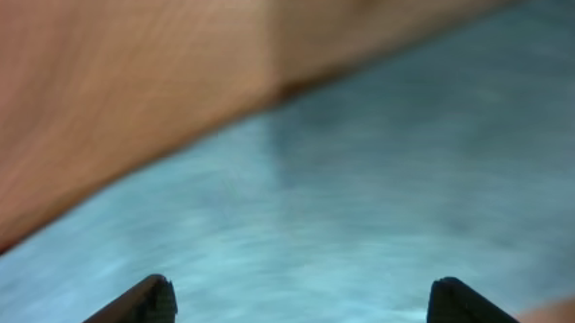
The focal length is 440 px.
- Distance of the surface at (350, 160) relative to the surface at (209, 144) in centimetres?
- around 5.5 cm
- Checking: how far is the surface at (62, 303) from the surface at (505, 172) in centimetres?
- around 25.0 cm
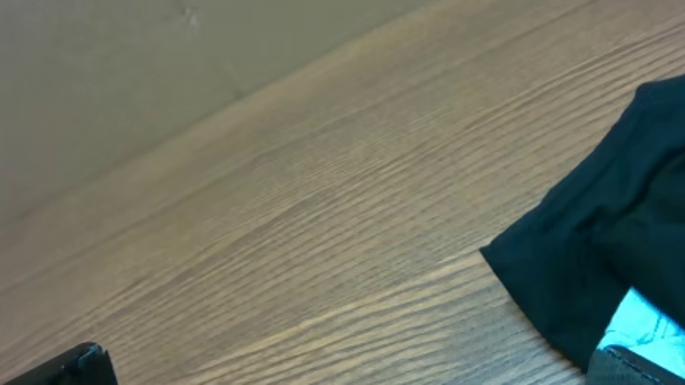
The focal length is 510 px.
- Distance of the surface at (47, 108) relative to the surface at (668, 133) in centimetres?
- around 62.3 cm
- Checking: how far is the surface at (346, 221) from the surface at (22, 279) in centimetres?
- around 39.1 cm
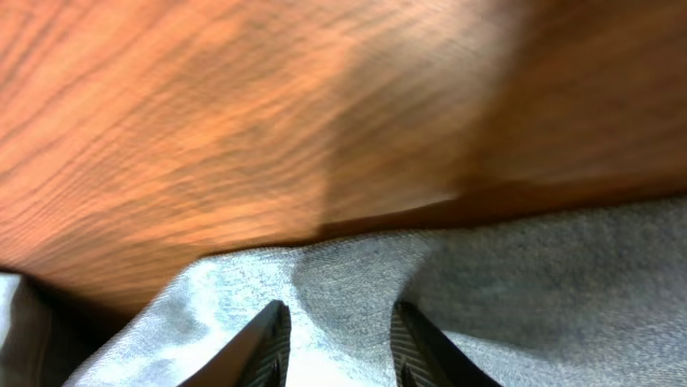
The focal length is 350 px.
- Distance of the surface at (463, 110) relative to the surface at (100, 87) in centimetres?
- around 9.4 cm
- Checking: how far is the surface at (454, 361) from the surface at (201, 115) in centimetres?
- around 7.7 cm
